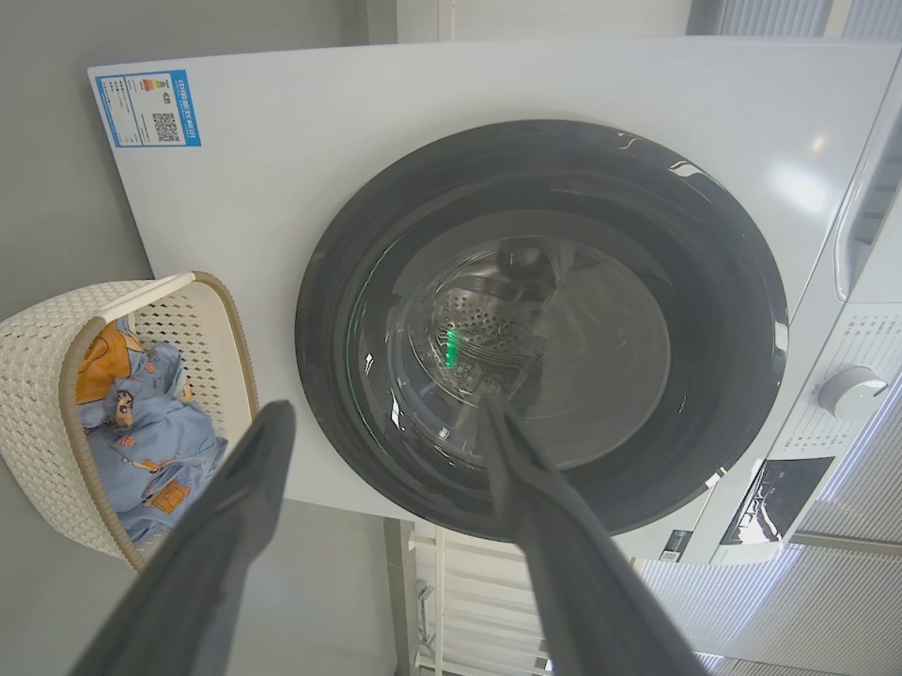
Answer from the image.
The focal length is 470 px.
Someone wants to drag the blue label to the white dial. Do they drag it right or left in the picture? Answer in JSON.
=> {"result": "right"}
Toward the white dial in the image: is the blue label moved up or down? Answer in JSON.
=> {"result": "down"}
Is the blue label less wide than 20 centimetres? Answer in JSON.
=> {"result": true}
